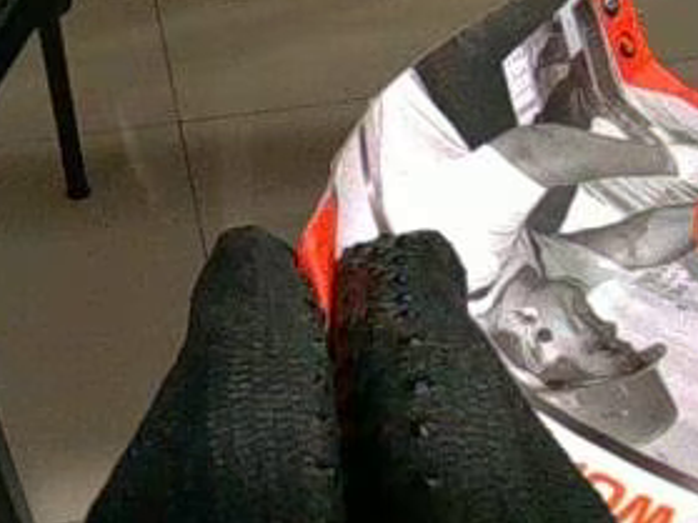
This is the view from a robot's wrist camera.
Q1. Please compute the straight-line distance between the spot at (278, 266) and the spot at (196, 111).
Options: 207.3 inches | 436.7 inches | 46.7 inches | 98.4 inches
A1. 46.7 inches

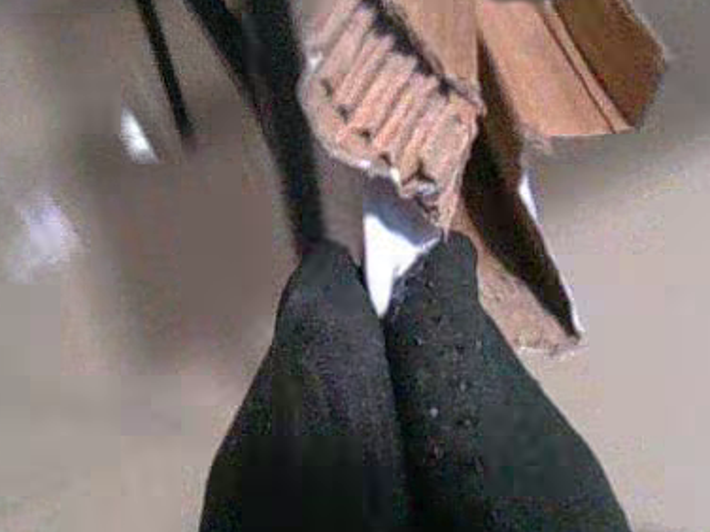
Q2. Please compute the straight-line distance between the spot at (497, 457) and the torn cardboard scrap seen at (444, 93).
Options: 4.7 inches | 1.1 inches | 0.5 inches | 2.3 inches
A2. 2.3 inches

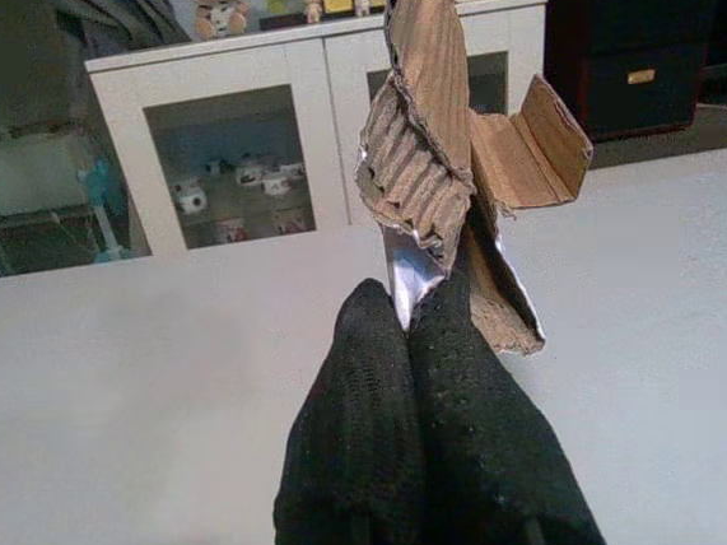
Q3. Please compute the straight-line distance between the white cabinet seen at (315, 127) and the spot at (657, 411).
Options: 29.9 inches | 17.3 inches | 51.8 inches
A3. 29.9 inches

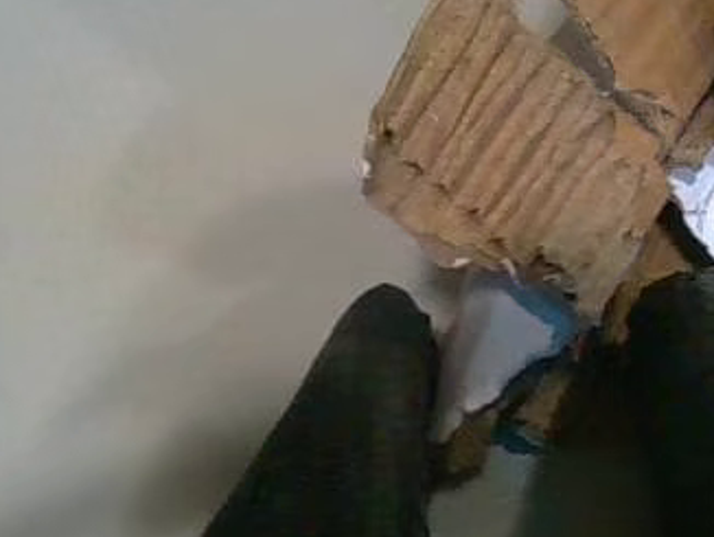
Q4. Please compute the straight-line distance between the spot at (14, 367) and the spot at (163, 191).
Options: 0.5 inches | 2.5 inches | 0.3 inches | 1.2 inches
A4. 1.2 inches

